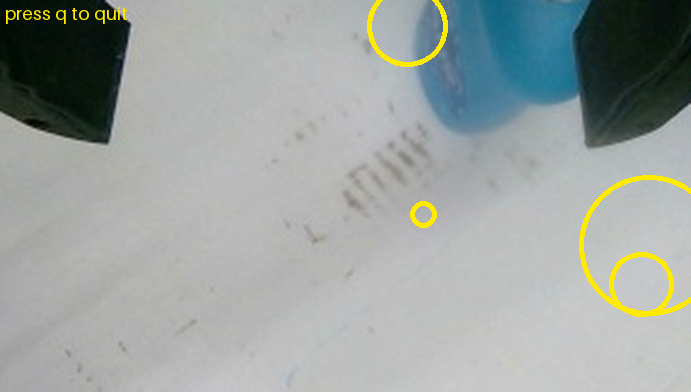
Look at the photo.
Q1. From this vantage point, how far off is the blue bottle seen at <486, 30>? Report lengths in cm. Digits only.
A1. 19.9

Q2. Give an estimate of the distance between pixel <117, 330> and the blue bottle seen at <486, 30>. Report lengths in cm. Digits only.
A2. 29.4

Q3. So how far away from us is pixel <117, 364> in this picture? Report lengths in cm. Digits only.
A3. 35.6

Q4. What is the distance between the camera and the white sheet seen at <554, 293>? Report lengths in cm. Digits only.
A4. 35.2

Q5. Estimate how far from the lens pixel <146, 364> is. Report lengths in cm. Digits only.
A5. 35.6

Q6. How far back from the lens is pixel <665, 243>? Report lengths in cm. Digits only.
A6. 35.0

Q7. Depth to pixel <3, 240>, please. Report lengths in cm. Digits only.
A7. 35.5

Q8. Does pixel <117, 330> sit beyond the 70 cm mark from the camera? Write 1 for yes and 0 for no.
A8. 0

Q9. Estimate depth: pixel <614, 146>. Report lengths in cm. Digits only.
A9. 34.8

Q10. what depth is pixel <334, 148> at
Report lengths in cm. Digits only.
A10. 35.0

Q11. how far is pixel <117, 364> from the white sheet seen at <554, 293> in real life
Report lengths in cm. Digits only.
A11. 28.9

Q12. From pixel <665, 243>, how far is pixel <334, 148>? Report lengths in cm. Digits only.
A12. 24.2

